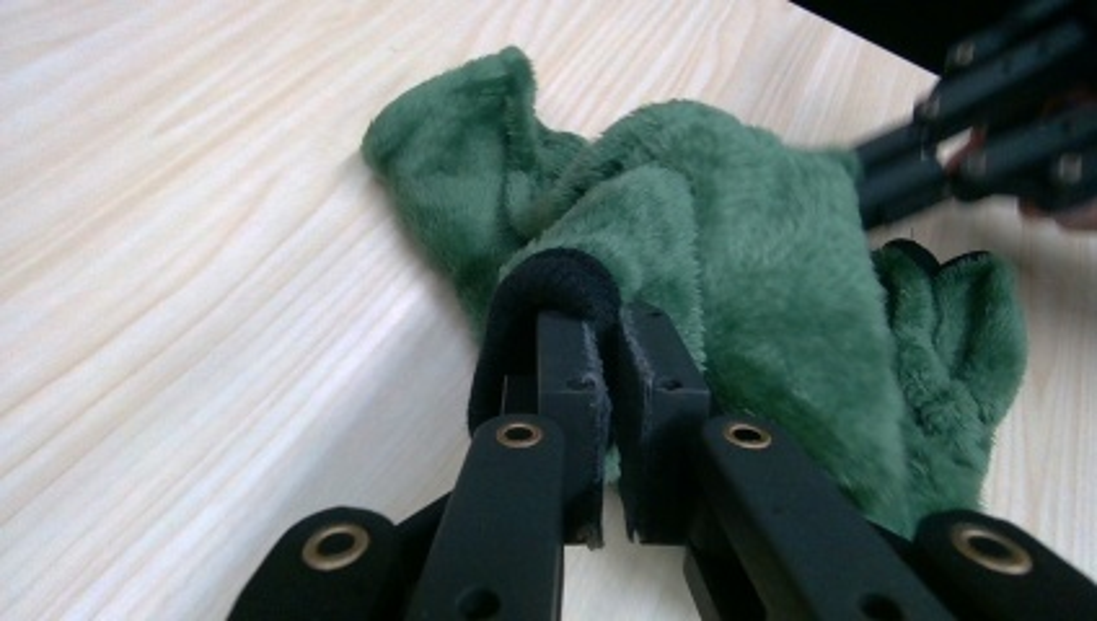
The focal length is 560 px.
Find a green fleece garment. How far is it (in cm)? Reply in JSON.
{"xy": [855, 342], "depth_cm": 11.1}
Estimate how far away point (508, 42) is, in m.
0.281
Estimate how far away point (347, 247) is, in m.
0.205
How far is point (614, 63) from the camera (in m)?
0.290
